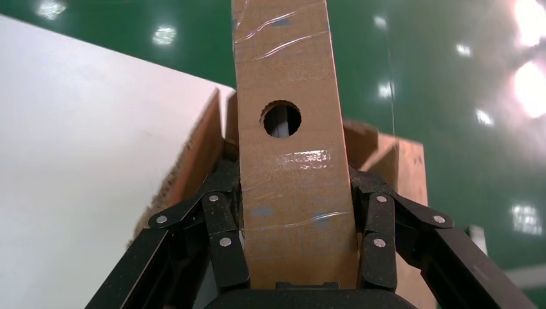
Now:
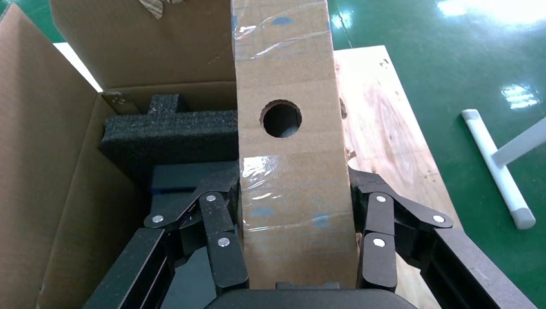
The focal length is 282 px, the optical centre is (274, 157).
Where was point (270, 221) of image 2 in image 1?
moved
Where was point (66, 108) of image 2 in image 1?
[209, 152]
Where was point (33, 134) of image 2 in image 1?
[194, 171]
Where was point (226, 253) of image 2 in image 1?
on the gripper
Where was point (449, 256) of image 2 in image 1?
on the gripper
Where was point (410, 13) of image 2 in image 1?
[454, 122]
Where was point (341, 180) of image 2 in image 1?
moved
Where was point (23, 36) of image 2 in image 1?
[214, 109]
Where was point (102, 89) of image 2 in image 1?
[224, 136]
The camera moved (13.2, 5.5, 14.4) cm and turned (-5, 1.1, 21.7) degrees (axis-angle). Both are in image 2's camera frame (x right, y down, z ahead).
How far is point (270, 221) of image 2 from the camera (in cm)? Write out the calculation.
Match in image 1: it moved, so can't triangulate
Estimated depth ~ 12.6 cm
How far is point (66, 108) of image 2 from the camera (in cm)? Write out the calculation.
Match in image 1: (209, 152)
Lens distortion: small
With the camera's turn undone = (209, 152) rotated by (5, -1.1, -21.7) degrees = (201, 153)
Disparity in x = 201 - 66 = 135 px
Pixels from centre = 201 - 274 = -73 px
Depth = (focal length * move right - pixels from centre * move ahead) / disparity = (282 * 13.2 - (-73) * 14.4) / 135 = (3722.4 - (-1051.2)) / 135 = 4773.6 / 135 = 35.4 cm
